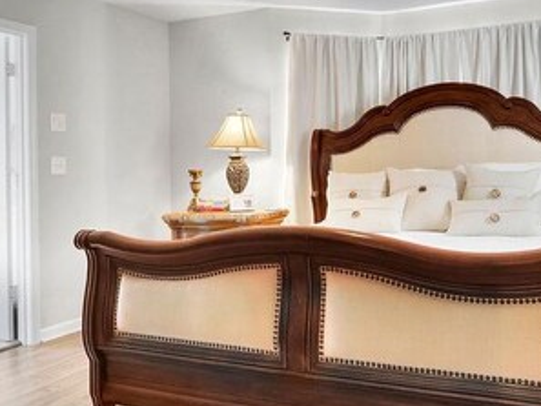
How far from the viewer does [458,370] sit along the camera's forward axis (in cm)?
195

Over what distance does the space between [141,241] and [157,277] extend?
182 millimetres

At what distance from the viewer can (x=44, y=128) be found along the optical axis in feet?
14.3

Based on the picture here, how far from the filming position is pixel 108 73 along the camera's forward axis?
488cm

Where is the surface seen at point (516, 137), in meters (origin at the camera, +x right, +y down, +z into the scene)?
(1.79, -0.48, 4.09)

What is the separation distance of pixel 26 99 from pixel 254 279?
2634 mm

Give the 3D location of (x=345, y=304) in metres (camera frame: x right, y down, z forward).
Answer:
(0.28, 0.37, 2.18)

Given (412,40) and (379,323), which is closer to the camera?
(379,323)

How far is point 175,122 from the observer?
17.9 feet

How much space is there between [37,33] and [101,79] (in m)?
0.64

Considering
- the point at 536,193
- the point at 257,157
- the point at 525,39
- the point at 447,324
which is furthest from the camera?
the point at 257,157

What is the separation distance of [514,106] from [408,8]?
125 centimetres

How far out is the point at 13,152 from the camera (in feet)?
14.1

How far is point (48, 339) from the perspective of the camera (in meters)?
4.42

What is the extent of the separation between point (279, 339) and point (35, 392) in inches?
67.4

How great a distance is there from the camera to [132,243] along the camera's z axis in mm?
2640

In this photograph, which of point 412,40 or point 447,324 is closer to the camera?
point 447,324

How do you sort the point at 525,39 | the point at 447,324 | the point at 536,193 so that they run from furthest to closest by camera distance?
the point at 525,39, the point at 536,193, the point at 447,324

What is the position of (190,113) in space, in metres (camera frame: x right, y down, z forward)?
(-0.69, -0.80, 5.35)

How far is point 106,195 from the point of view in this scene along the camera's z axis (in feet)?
16.1

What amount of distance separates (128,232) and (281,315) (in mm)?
3093

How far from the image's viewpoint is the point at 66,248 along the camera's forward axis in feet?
15.0

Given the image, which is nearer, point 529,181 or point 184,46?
point 529,181
